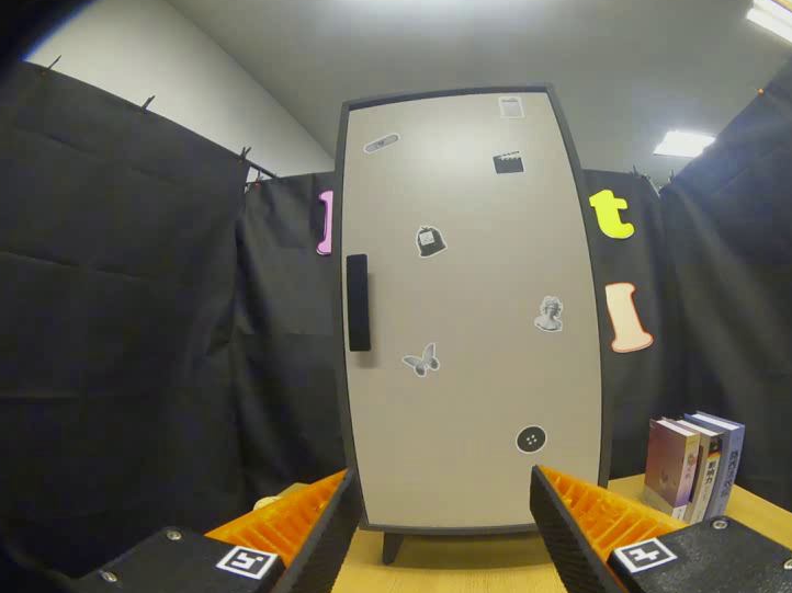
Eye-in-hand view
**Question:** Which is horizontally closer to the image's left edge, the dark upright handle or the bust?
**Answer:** the dark upright handle

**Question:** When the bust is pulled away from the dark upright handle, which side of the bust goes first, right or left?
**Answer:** right

